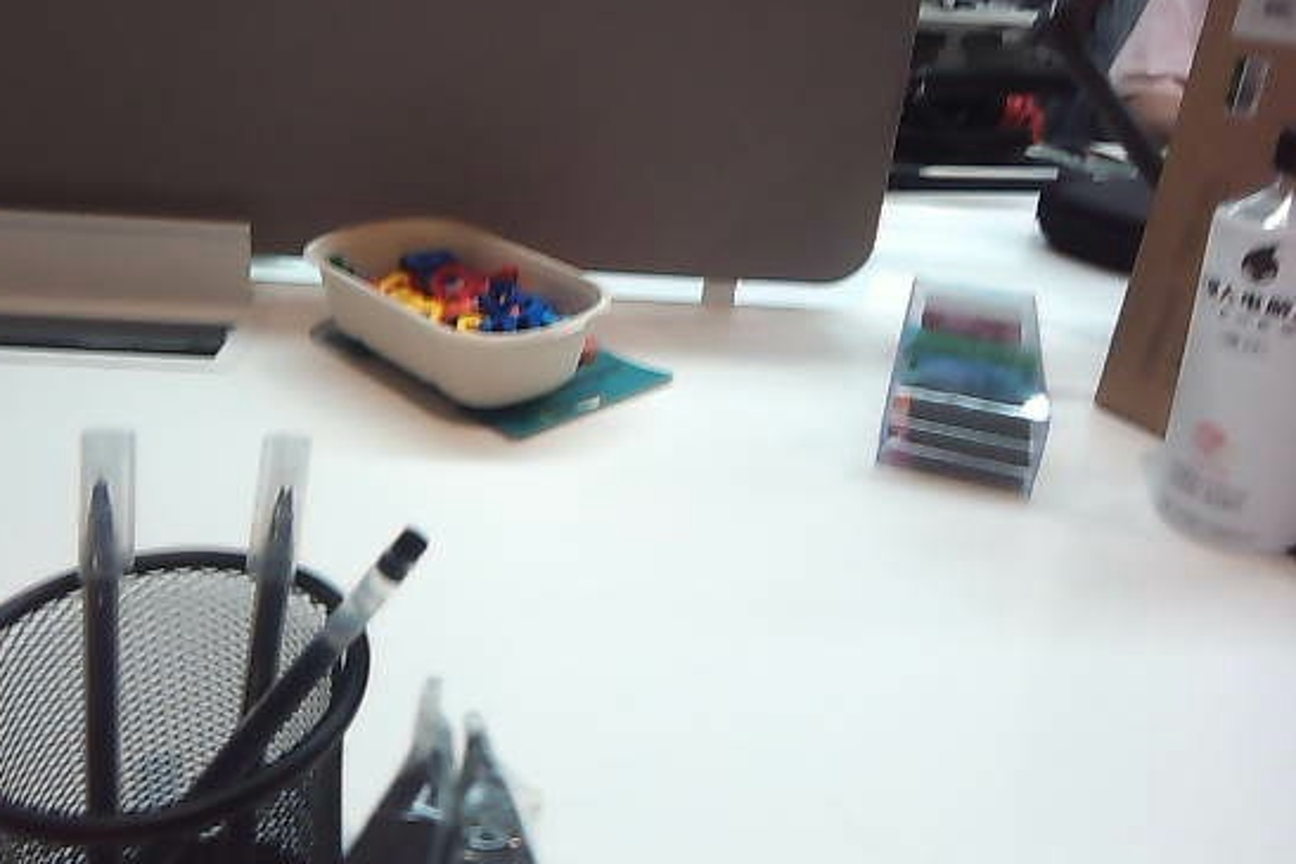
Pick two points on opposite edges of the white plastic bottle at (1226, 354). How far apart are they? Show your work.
Real span ≈ 15.4 cm
Endpoints: (1226, 204), (1226, 545)
Apparent span = 545 - 204 = 341 px
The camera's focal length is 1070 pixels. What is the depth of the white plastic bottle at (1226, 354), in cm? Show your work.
Distance from the camera = focal length * real span / apparent span = 1070 * 15.4 / 341 = 48.3 cm
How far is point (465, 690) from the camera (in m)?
0.372
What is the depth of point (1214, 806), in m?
0.343
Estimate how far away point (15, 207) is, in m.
0.712
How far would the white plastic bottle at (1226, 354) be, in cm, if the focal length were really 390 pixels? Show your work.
Distance from the camera = focal length * real span / apparent span = 390 * 15.4 / 341 = 17.6 cm
